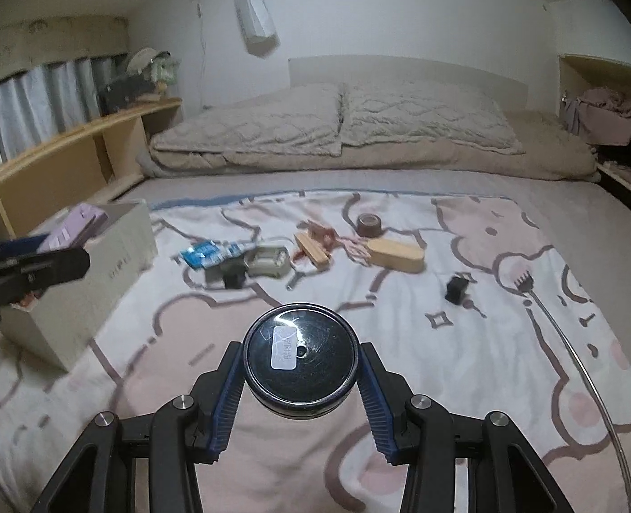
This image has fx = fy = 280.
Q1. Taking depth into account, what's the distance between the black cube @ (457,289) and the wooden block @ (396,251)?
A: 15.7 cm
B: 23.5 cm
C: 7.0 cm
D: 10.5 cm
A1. D: 10.5 cm

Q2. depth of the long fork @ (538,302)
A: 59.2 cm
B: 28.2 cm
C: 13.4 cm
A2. B: 28.2 cm

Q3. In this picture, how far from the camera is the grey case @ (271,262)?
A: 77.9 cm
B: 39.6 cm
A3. B: 39.6 cm

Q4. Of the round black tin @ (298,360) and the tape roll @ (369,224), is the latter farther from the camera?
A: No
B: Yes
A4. B: Yes

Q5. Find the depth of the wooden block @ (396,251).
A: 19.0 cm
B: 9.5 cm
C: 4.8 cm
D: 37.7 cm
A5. D: 37.7 cm

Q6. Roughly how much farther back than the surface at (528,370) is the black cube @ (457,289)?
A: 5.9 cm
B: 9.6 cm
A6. B: 9.6 cm

